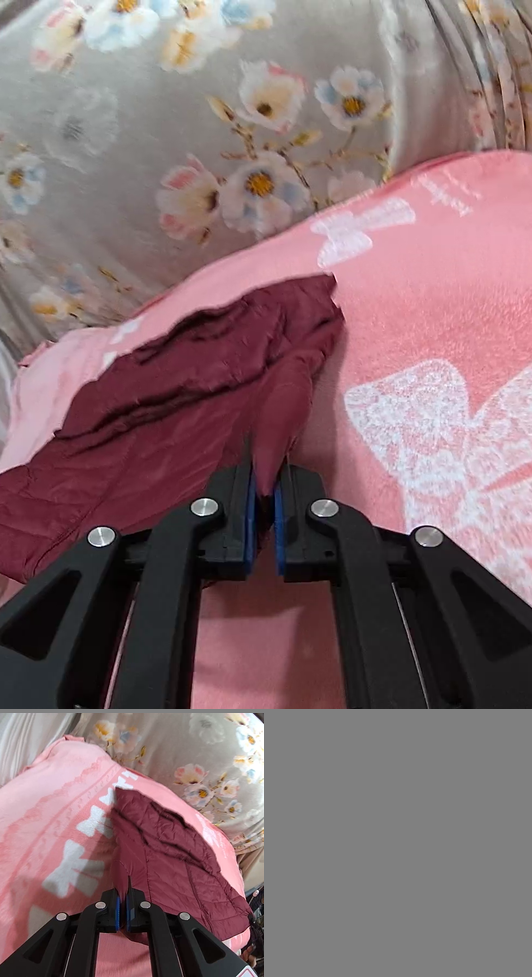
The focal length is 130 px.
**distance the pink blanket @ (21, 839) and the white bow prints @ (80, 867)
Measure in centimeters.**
About 13.7cm.

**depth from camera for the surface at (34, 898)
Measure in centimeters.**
About 13.7cm.

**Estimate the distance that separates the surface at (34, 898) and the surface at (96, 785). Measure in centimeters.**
About 41.1cm.

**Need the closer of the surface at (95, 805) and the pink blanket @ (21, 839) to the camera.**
The pink blanket @ (21, 839).

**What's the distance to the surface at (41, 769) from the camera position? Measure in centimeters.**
About 31.0cm.

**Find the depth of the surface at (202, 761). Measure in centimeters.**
About 51.4cm.

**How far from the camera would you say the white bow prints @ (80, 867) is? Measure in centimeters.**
About 21.2cm.

